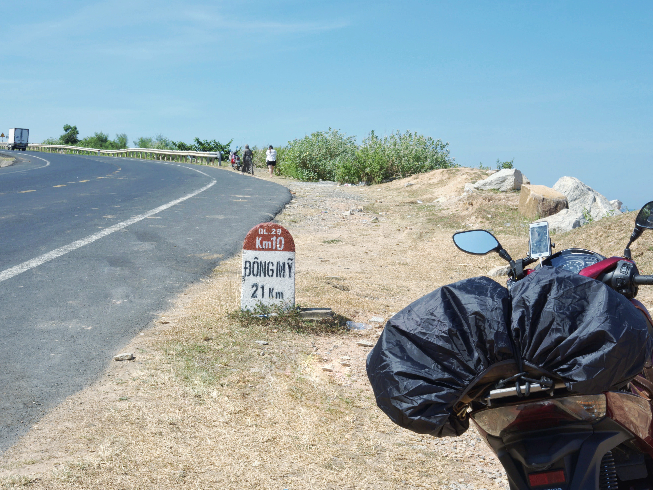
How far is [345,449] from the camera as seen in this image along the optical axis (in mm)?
3440

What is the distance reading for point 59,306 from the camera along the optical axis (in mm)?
5722

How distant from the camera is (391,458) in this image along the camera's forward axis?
3387mm

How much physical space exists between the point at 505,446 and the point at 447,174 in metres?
21.3

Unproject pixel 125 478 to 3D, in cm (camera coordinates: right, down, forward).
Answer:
(-103, 119, 290)

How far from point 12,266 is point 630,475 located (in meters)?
7.27

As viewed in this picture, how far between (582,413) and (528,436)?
0.17 metres

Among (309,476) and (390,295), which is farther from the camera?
(390,295)

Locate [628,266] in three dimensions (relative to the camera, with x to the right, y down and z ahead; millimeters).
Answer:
(1137, 80, 2171)

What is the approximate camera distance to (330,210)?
53.6ft

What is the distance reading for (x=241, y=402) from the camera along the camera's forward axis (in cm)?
393

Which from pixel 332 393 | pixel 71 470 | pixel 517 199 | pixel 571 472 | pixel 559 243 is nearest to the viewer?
pixel 571 472

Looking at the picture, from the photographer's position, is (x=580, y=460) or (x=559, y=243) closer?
(x=580, y=460)

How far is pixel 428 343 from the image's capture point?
1.67 m

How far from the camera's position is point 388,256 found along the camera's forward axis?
1025 cm

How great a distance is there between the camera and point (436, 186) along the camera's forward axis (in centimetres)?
2121

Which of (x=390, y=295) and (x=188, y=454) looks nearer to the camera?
(x=188, y=454)

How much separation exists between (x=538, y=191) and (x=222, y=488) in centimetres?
1259

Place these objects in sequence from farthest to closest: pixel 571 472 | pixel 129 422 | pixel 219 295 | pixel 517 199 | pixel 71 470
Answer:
pixel 517 199
pixel 219 295
pixel 129 422
pixel 71 470
pixel 571 472

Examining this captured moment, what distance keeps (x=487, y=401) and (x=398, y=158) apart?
2514cm

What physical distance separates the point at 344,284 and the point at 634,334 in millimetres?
6173

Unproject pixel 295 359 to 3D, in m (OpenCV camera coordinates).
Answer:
(-0.27, 0.98, 4.86)

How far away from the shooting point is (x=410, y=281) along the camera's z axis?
8385mm
